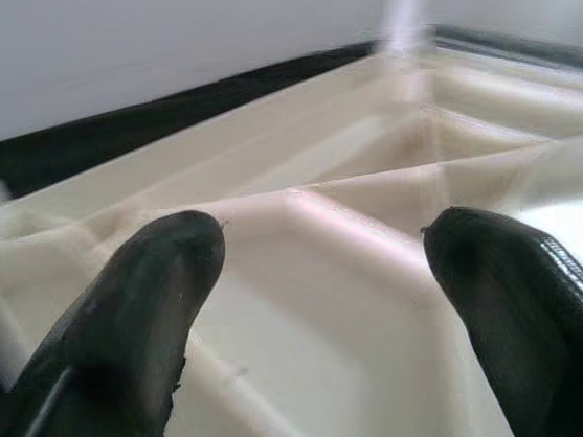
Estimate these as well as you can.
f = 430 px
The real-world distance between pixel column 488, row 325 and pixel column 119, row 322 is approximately 0.06 m.
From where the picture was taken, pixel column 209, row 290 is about 0.10 m away.
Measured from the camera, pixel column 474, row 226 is 0.08 m away.
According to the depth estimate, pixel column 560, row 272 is 0.06 m from the camera.
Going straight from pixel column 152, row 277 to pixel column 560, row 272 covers 0.06 m.
